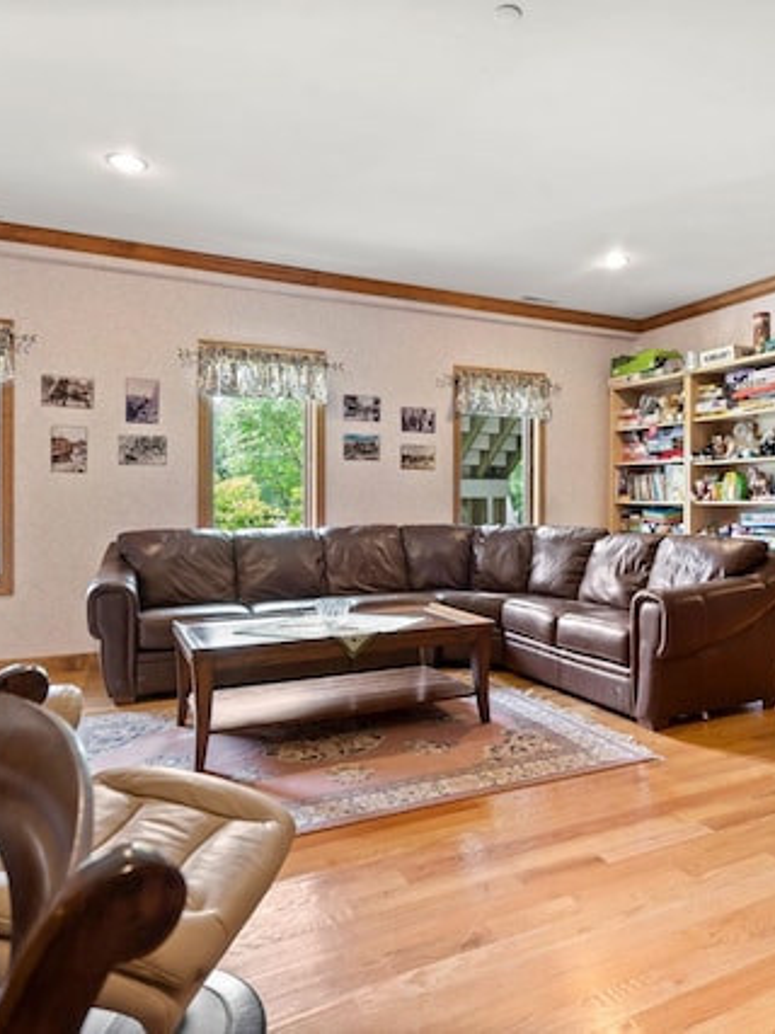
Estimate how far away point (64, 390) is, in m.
4.480
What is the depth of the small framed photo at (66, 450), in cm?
450.4
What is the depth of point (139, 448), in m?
4.711
